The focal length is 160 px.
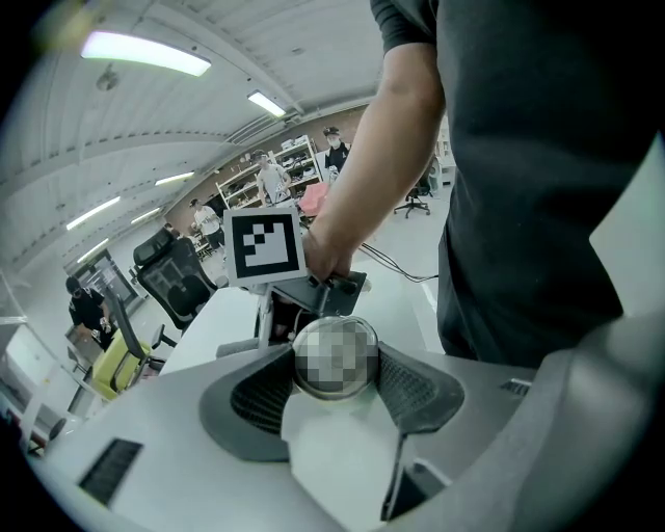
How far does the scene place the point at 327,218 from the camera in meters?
0.174

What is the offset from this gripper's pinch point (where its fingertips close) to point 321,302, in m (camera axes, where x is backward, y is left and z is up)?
(-0.041, 0.017, 0.020)

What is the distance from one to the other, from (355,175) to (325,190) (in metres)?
3.607

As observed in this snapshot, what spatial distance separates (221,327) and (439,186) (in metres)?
4.152

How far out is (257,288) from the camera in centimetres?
13.6

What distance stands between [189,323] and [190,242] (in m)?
0.654

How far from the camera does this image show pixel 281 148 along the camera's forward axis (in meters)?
3.479

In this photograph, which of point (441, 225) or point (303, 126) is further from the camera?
point (303, 126)

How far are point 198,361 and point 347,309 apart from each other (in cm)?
37.3

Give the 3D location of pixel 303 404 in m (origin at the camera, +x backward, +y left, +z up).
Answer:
(-0.169, 0.036, -0.182)

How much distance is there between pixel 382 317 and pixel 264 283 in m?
0.201

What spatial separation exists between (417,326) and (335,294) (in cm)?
15.0

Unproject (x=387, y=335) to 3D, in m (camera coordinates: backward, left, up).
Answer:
(-0.222, -0.085, -0.102)

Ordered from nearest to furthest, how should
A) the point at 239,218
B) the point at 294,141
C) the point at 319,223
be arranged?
the point at 239,218 → the point at 319,223 → the point at 294,141

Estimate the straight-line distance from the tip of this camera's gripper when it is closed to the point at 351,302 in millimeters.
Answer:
81

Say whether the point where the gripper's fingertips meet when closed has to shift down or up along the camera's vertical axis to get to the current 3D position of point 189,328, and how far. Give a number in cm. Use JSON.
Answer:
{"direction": "down", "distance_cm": 13.3}

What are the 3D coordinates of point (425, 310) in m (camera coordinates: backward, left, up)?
(-1.154, -0.773, -0.341)

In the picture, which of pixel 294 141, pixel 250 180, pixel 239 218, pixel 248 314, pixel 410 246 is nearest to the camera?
pixel 239 218

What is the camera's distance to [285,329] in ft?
0.480

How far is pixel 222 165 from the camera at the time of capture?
11.691ft

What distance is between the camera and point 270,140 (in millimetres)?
3385

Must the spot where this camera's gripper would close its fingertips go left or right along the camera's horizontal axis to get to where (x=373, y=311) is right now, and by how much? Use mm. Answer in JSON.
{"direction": "right", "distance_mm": 67}

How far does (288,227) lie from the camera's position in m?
0.132

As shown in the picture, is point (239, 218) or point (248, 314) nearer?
point (239, 218)

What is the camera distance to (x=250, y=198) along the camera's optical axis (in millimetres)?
3977

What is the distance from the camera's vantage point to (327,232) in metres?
0.174

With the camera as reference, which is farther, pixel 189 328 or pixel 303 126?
pixel 303 126
